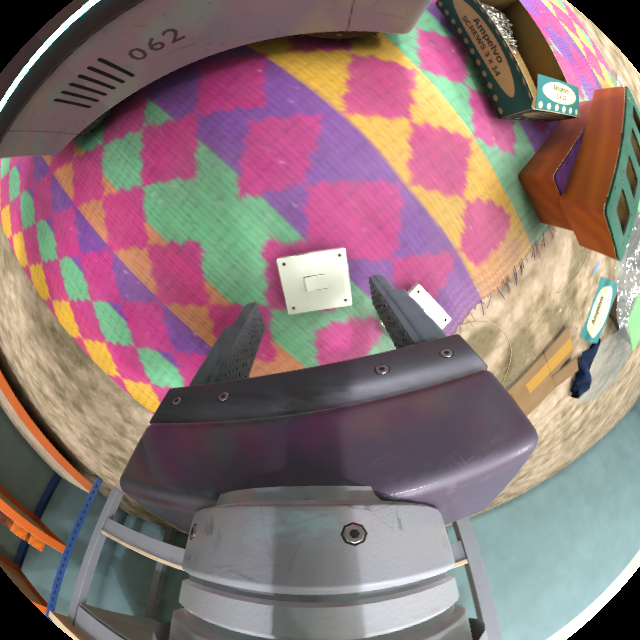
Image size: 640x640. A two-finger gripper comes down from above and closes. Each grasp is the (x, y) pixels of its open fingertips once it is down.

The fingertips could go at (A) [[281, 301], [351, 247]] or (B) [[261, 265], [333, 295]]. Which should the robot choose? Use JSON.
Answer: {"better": "A", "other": "finger_hits_object"}

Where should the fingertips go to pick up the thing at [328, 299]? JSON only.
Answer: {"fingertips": [[273, 283], [357, 269]]}

